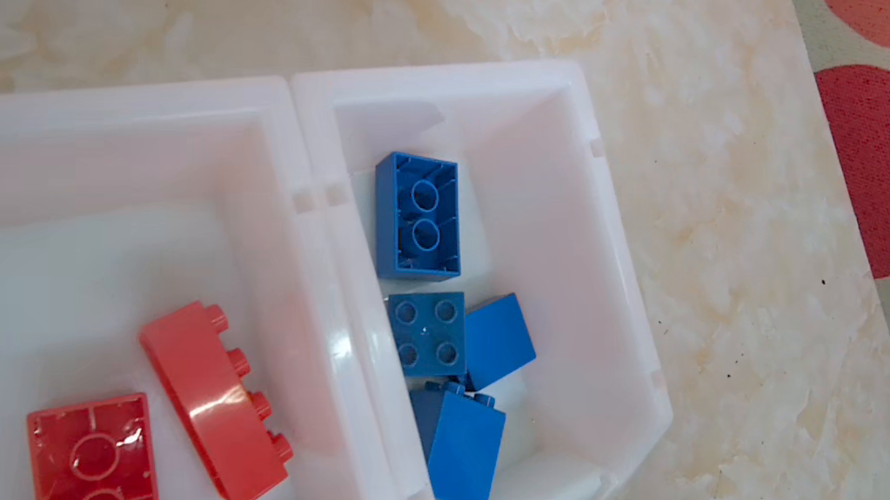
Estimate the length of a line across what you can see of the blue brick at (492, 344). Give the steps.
Real size ≈ 3.2 cm
Endpoints: (480, 307), (503, 377)
Apparent size = √((503 − 480)² + (377 − 307)²) = 74 px
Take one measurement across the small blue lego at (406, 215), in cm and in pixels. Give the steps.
Real size ≈ 3.7 cm
Endpoints: (375, 215), (458, 215)
Apparent size = 458 − 375 = 83 px
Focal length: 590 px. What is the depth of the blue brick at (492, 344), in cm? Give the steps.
Distance = focal length × real size ÷ apparent size = 590 × 3.2 ÷ 74 = 25.5 cm
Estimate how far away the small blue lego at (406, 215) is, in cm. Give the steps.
Distance = focal length × real size ÷ apparent size = 590 × 3.7 ÷ 83 = 26.3 cm
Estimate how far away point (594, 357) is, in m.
0.25
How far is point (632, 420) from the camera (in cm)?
23.9
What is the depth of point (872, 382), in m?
0.47
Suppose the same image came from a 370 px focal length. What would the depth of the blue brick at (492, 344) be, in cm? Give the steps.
Distance = focal length × real size ÷ apparent size = 370 × 3.2 ÷ 74 = 16.0 cm
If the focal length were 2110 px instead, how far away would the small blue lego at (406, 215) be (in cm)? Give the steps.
Distance = focal length × real size ÷ apparent size = 2110 × 3.7 ÷ 83 = 94.1 cm
